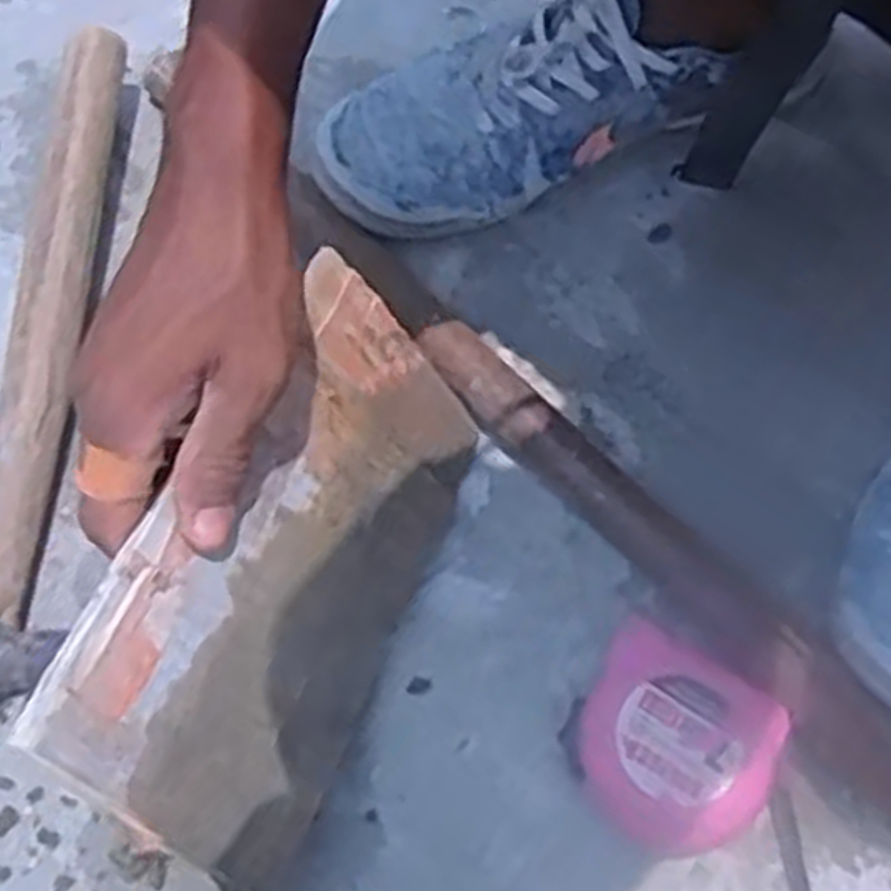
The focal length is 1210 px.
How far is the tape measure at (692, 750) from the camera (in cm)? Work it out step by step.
Edge pixels: (586, 695), (768, 802)
Physical size ≈ 8.6 cm
Apparent size = √((768 − 586)² + (802 − 695)²) = 211 px
Distance = focal length × physical size / apparent size = 1210 × 8.6 / 211 = 49.3 cm
